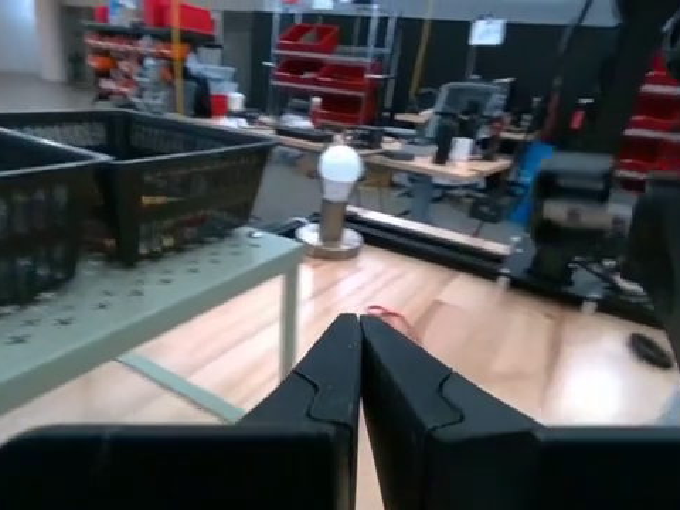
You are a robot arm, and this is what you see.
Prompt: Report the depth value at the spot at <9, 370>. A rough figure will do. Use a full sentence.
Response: The picture puts the spot at <9, 370> at a depth of 5 inches.

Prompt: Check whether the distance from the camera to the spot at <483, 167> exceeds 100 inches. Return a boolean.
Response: False

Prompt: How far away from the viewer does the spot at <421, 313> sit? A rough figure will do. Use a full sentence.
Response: Relative to the camera, the spot at <421, 313> sits at a depth of 21 inches.

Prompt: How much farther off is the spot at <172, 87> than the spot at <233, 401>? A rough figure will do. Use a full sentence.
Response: With the spot at <233, 401> set to zero depth, the spot at <172, 87> sits at 88 inches.

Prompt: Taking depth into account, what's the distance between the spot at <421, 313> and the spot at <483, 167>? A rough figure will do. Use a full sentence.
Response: The spot at <483, 167> lies at a distance from the spot at <421, 313> of about 64 inches.

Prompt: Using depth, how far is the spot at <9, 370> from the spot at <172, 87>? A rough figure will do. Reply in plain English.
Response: Straight-line distance, the spot at <9, 370> to the spot at <172, 87>: 110 inches.

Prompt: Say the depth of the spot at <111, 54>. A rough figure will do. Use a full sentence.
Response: The estimated depth of the spot at <111, 54> from the camera is 114 inches.

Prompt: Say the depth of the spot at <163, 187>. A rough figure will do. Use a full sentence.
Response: Measured from the camera, the spot at <163, 187> is 8 inches away.

